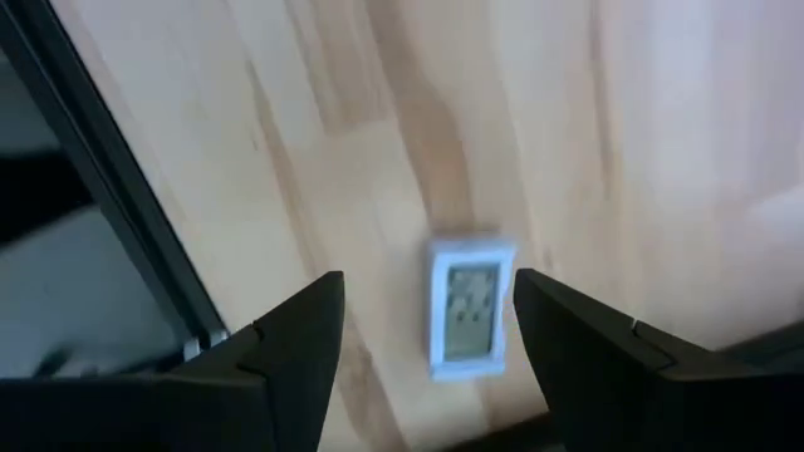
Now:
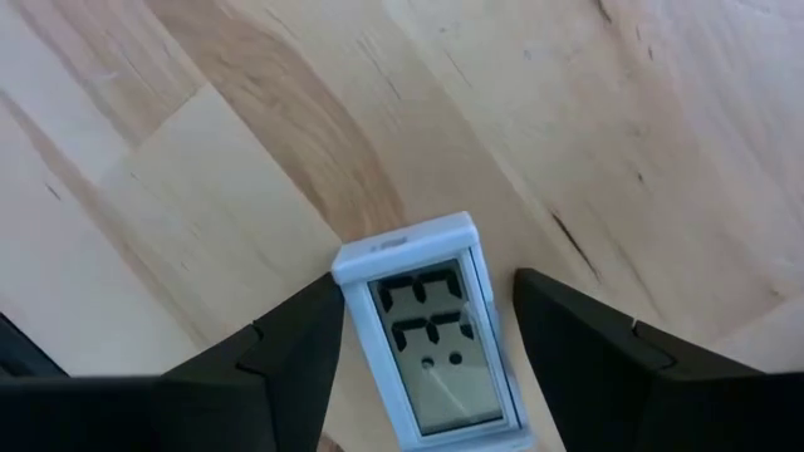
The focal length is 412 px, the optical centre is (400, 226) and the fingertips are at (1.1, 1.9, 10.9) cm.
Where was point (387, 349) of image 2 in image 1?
[443, 305]
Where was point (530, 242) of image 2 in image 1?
[525, 250]
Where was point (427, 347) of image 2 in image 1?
[463, 308]
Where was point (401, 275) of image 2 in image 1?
[466, 267]
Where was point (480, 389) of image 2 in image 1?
[482, 337]
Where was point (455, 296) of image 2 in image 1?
[488, 284]
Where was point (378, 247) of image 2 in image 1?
[461, 250]
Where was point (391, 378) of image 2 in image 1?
[440, 321]
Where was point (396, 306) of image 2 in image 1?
[455, 283]
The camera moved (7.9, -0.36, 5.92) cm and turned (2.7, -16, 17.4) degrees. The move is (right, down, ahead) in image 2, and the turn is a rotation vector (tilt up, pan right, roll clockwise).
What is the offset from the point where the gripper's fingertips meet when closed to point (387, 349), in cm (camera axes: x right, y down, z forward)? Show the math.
In image 1: (443, 305)
Lens distortion: small
Without the rotation = (443, 305) rotated by (-2.7, 16, -17.4) degrees = (593, 296)
Disparity in x = 593 − 387 = 206 px
Pixels from centre = 593 − 400 = 193 px
Depth = (focal length × move right − pixels from centre × move ahead) ÷ disparity = (412 × 7.9 − 193 × 5.92) ÷ 206 = (3254.8 − 1142.56) ÷ 206 = 2112.24 ÷ 206 = 10.3 cm
Right of the camera = (x − centre x) × depth ÷ focal length = (387 − 400) × 10.3 ÷ 412 = -0.3 cm
Down from the camera = (y − centre y) × depth ÷ focal length = (349 − 226) × 10.3 ÷ 412 = 3.1 cm
Offset = (right, down, depth) − fingertips = (-0.3, 3.1, 10.3) − (1.1, 1.9, 10.9) = (-1.4, 1.2, -0.6) cm
Would the fingertips close on that exact spot? yes
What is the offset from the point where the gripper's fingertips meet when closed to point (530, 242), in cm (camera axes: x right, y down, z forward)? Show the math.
In image 1: (525, 250)
Lens distortion: small
Without the rotation = (525, 250) rotated by (-2.7, 16, -17.4) degrees = (670, 211)
Disparity in x = 670 − 530 = 140 px
Pixels from centre = 670 − 400 = 270 px
Depth = (focal length × move right − pixels from centre × move ahead) ÷ disparity = (412 × 7.9 − 270 × 5.92) ÷ 140 = (3254.8 − 1598.4) ÷ 140 = 1656.4 ÷ 140 = 11.8 cm
Right of the camera = (x − centre x) × depth ÷ focal length = (530 − 400) × 11.8 ÷ 412 = 3.7 cm
Down from the camera = (y − centre y) × depth ÷ focal length = (242 − 226) × 11.8 ÷ 412 = 0.5 cm
Offset = (right, down, depth) − fingertips = (3.7, 0.5, 11.8) − (1.1, 1.9, 10.9) = (2.6, -1.4, 0.9) cm
Would the fingertips close on that exact spot? maybe
